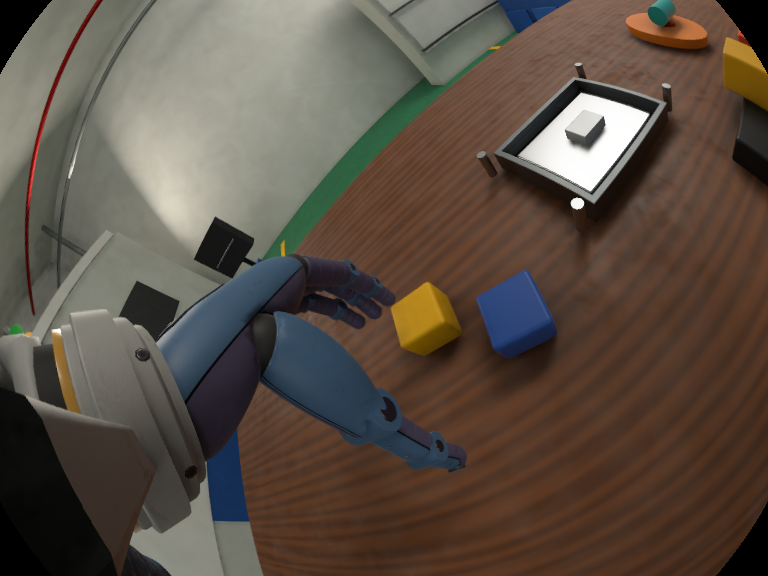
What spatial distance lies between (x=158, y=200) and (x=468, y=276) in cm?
426.8

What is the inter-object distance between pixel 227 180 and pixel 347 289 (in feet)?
12.376

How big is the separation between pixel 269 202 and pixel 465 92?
11.786 feet

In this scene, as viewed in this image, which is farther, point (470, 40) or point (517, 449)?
point (470, 40)

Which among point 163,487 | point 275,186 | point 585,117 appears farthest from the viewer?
point 275,186

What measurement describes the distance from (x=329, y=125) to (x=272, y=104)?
2.710ft

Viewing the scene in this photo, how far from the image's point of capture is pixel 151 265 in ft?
7.061

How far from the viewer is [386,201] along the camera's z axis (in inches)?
17.05

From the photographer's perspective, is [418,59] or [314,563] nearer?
[314,563]

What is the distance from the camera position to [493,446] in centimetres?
17.8

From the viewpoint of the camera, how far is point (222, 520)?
1.096m

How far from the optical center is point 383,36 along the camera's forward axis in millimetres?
2359

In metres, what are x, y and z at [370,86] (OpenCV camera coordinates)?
(-0.180, -2.680, 2.815)

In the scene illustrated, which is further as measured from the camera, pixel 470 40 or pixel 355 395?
pixel 470 40

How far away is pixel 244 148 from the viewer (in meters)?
2.803

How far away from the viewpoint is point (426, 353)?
25.6 centimetres

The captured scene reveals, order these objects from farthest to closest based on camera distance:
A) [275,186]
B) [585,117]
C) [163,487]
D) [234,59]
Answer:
[275,186] > [234,59] > [585,117] > [163,487]

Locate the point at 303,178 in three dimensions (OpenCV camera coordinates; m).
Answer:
(-1.128, -1.534, 3.381)

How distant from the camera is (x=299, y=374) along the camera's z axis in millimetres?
80

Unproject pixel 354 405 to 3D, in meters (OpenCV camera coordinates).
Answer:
(-0.011, 0.042, 0.089)

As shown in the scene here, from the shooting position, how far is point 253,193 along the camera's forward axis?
3242 millimetres

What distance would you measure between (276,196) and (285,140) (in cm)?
81.8

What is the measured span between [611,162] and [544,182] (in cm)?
8.1
